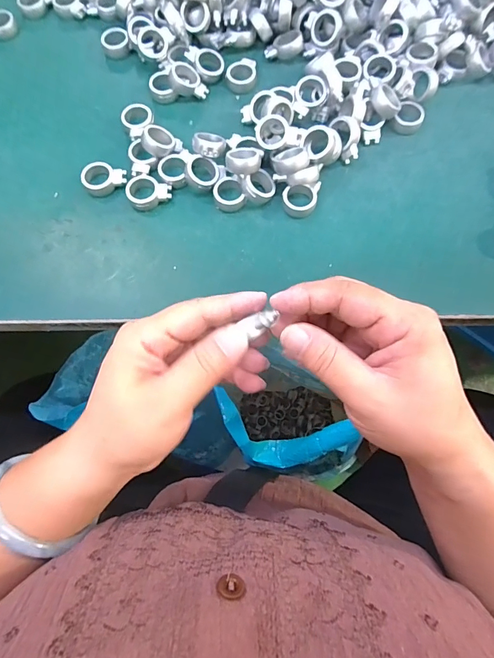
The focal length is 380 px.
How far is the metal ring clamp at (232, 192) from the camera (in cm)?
29.6
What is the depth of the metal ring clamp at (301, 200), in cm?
29.4
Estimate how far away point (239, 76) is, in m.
0.33
